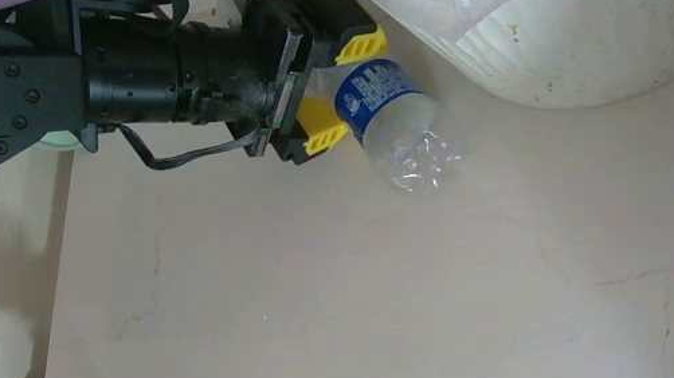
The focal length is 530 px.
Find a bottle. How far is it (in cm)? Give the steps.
Location: (403, 128)
Opposite edges: (359, 65), (441, 183)
Span in pixels = √((441 - 359)² + (183 - 65)²) = 144 px
Real span ≈ 9.9 cm
Depth = focal length × real span / span in pixels = 530 × 9.9 / 144 = 36.4 cm
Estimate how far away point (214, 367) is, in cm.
49.0
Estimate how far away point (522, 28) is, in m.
0.226
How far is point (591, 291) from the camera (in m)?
0.315
